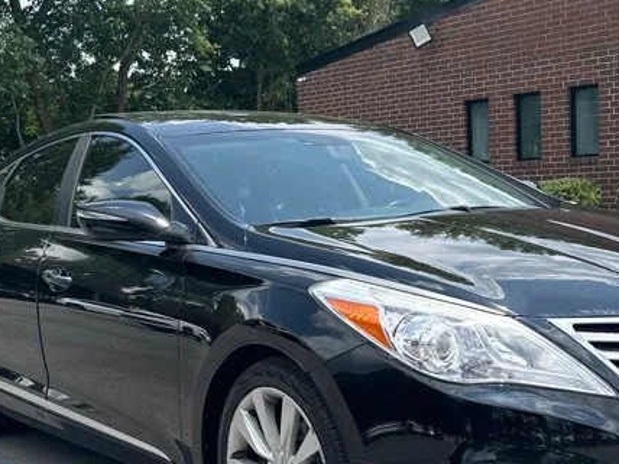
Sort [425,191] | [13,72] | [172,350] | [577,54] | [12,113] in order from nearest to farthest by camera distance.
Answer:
[172,350]
[425,191]
[577,54]
[13,72]
[12,113]

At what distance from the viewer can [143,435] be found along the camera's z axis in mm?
4173

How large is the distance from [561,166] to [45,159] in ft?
49.9

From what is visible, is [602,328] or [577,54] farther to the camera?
[577,54]

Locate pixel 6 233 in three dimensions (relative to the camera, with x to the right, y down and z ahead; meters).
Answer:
(-1.40, 0.01, 5.36)

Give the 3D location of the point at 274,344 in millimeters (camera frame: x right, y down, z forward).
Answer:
(-104, 342, 3416)

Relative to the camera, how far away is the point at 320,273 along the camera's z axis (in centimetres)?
344

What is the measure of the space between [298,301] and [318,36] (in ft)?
123

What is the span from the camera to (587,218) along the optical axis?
435 centimetres

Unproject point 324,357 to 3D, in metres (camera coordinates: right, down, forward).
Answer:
(0.05, 0.36, 3.23)

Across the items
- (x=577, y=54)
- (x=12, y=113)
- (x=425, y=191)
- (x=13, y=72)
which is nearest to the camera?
(x=425, y=191)

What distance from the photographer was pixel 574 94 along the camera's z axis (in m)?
19.4

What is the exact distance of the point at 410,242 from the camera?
12.2ft

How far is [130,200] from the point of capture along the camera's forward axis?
4259 mm

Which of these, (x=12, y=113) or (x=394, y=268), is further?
(x=12, y=113)

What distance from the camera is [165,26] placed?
119ft

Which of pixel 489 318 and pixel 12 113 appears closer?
pixel 489 318

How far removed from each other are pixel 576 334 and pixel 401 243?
81 cm

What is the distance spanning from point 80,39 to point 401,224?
32.9 meters

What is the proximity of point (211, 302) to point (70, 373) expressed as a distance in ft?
3.95

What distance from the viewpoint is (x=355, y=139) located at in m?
4.98

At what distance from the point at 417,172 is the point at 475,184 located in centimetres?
27

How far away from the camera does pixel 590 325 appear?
307cm
